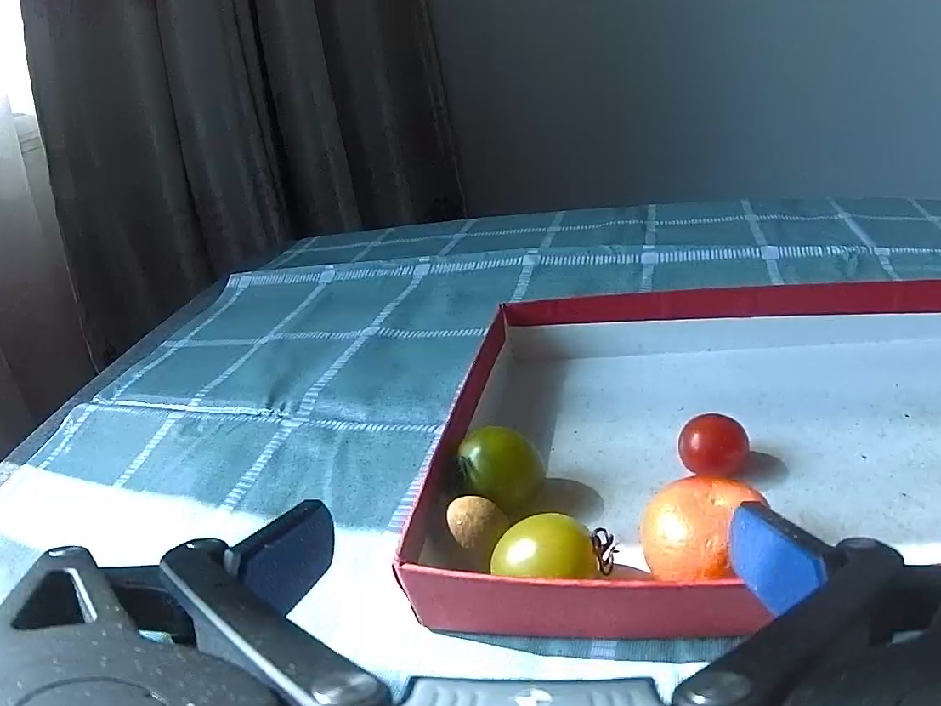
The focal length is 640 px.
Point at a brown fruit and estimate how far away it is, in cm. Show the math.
Pixel: (475, 520)
Endpoints: (458, 545), (496, 505)
Size in pixels = √((496 - 458)² + (545 - 505)²) = 55 px
True size ≈ 1.9 cm
Depth = focal length × true size / size in pixels = 640 × 1.9 / 55 = 22.1 cm
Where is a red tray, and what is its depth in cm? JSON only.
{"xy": [574, 604], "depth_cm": 17.3}
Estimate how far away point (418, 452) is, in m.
0.288
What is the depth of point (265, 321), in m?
0.465
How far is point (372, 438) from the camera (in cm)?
30.1
